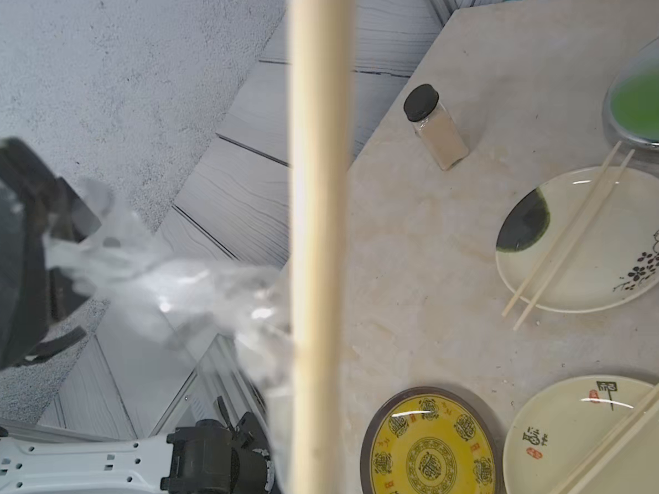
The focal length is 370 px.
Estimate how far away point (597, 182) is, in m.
0.37
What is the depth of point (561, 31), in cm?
48.6
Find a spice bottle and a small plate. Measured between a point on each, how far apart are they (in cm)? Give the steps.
Spice bottle: pixel (427, 116), depth: about 45.9 cm
Small plate: pixel (627, 252), depth: about 34.0 cm
Offset across the image: about 22.0 cm
Depth offset = 45.9 - 34.0 = 11.9 cm
Distance = sqrt(offset across the image^2 + depth offset^2) = sqrt(22.0^2 + 11.9^2) = 25.0 cm
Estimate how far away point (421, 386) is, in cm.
41.0
